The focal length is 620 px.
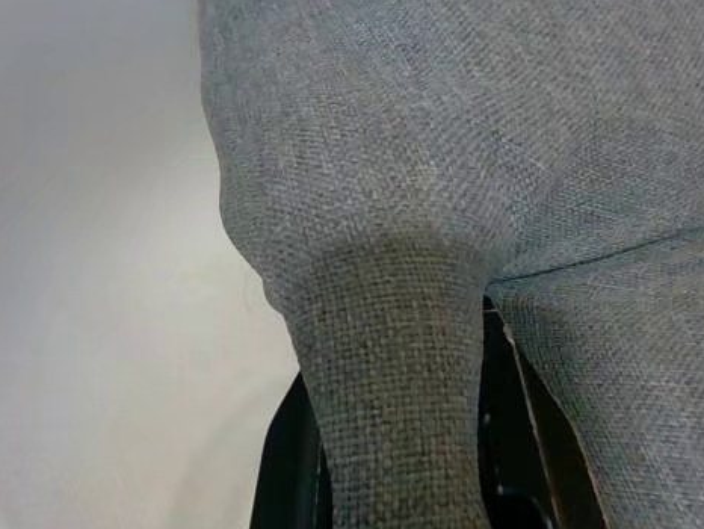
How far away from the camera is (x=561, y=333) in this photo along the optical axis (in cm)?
9.8

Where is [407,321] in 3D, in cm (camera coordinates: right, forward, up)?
(0.6, 6.9, -0.6)

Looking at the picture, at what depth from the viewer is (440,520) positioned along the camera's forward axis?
0.202 feet

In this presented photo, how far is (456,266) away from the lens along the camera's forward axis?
7.7 cm

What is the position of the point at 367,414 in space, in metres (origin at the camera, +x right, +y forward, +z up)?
(0.002, 0.066, -0.016)

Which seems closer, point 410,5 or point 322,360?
point 322,360

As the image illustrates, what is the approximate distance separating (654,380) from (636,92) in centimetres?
4.9

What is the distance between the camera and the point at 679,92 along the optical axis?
109 mm

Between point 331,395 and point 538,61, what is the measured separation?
0.06 metres

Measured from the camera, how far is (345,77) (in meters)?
0.09

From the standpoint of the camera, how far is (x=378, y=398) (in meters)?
0.07

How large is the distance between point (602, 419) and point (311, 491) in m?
0.05

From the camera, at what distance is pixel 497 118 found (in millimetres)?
91

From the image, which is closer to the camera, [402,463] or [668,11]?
[402,463]

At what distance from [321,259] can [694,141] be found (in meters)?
0.08

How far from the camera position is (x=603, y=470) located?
86 mm

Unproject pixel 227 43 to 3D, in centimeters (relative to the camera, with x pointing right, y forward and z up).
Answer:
(-2.2, 10.9, 4.0)

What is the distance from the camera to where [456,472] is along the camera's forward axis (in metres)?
0.06

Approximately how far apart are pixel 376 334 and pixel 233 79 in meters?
0.06

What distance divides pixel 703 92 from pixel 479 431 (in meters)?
0.08
